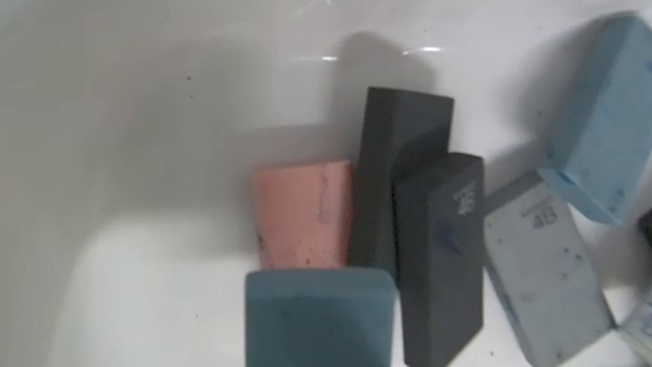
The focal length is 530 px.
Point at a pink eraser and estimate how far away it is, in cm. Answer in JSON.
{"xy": [300, 198], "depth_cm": 12.5}
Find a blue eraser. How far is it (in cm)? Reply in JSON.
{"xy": [612, 119], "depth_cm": 12.8}
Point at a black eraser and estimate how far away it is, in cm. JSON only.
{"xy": [438, 198], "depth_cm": 11.7}
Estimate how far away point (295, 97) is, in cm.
12.5
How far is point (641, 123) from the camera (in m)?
0.129
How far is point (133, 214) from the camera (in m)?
0.123
